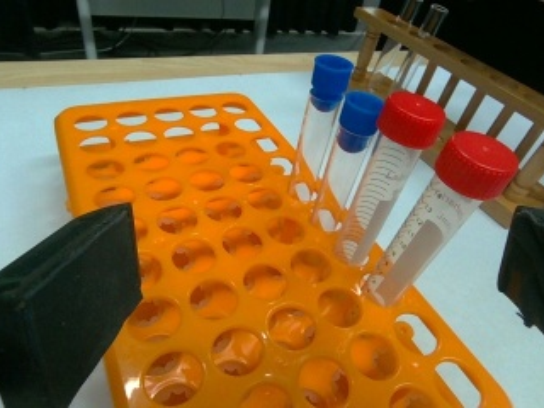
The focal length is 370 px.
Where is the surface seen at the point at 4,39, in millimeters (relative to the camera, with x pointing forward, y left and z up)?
(1413, 1006, 617)

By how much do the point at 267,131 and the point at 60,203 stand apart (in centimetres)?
13.5

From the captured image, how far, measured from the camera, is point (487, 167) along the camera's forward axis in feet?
0.328

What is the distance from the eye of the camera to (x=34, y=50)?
138.5 cm

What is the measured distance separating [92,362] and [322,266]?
0.111m

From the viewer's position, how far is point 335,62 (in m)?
0.152

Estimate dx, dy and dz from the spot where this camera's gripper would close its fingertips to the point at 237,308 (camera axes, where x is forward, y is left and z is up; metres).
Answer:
(0.028, 0.026, -0.032)

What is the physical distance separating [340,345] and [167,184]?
0.113 metres

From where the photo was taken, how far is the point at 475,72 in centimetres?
28.1

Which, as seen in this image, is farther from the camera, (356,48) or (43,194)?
(356,48)

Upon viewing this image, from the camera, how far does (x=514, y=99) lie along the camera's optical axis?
0.258 meters

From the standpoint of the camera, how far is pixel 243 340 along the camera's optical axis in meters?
0.135

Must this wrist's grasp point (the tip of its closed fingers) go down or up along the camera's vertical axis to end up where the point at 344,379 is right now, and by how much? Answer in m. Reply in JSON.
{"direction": "down", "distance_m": 0.054}

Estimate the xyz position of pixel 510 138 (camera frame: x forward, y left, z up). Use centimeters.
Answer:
(39.5, -26.3, 7.2)

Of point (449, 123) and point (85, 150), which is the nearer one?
point (85, 150)

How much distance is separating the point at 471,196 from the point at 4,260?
0.219 metres

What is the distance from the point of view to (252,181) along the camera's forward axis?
0.204 m

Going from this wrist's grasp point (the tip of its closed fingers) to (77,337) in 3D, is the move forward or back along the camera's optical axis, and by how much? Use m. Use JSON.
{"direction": "back", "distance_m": 0.048}

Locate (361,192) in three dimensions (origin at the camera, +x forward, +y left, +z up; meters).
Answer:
(0.146, -0.036, 0.004)

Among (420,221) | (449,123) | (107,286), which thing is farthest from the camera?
(449,123)

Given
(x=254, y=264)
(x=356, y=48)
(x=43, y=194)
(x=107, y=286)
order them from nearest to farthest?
(x=107, y=286)
(x=254, y=264)
(x=43, y=194)
(x=356, y=48)

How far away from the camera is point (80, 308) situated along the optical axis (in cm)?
6.6

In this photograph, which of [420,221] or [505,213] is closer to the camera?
[420,221]

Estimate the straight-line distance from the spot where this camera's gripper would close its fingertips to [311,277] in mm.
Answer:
57

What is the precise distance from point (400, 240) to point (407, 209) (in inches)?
6.16

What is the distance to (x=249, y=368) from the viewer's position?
0.419 feet

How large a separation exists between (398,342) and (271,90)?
1.007ft
